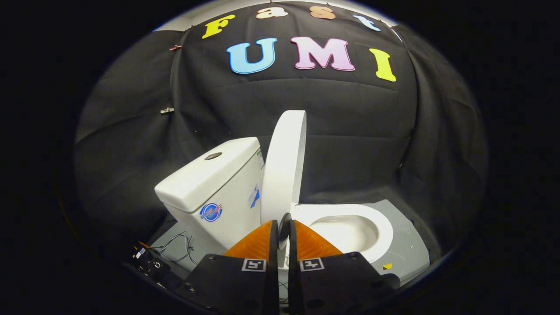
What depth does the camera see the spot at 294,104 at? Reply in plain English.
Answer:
Roughly 71.3 centimetres from the viewpoint.
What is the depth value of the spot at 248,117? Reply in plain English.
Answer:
The camera is 77.3 centimetres from the spot at 248,117.
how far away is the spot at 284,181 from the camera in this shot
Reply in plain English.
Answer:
The depth is 13.9 centimetres.
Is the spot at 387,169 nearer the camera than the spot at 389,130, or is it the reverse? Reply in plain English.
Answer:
The spot at 389,130 is closest.
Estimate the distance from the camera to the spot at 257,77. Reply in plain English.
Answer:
It's about 66.4 centimetres away.
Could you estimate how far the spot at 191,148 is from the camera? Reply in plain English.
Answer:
Depth: 90.6 centimetres.
